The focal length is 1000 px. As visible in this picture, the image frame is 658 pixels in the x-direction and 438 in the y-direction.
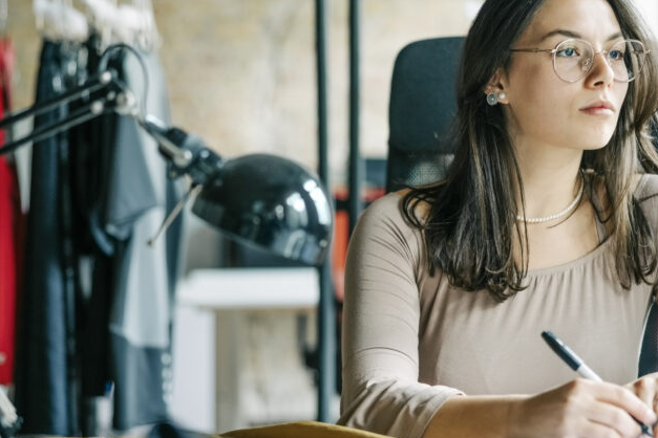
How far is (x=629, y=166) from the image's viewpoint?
1.39 m

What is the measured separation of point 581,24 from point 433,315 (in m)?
0.43

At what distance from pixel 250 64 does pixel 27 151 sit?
73.2 inches

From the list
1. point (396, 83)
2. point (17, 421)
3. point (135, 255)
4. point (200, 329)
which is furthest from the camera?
point (200, 329)

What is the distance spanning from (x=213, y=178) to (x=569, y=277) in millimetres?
654

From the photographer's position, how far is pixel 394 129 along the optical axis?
1.52 m

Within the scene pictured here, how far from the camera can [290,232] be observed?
0.77 meters

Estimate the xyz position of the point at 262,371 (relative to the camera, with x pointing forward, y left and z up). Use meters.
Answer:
(5.43, 0.35, -0.82)

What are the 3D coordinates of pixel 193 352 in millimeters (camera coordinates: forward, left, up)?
(4071, 540, -537)

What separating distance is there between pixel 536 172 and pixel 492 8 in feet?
0.77

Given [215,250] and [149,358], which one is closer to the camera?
[149,358]

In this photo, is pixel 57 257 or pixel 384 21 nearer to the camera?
pixel 57 257

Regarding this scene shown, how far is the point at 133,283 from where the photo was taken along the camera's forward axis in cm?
218

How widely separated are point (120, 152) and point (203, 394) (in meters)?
2.09

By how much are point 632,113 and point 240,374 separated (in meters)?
2.14

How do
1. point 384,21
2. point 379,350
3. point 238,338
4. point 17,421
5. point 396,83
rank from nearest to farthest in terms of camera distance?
point 17,421
point 379,350
point 396,83
point 238,338
point 384,21

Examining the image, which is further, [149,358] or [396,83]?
[149,358]

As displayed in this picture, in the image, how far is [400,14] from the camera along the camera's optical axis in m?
5.68

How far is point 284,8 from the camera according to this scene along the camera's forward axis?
18.5ft

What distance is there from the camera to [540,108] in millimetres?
1299

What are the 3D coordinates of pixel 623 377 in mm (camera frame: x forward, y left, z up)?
(1301, -389, -210)

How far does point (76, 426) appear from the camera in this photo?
7.27 ft

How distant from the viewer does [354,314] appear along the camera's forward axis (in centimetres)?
122
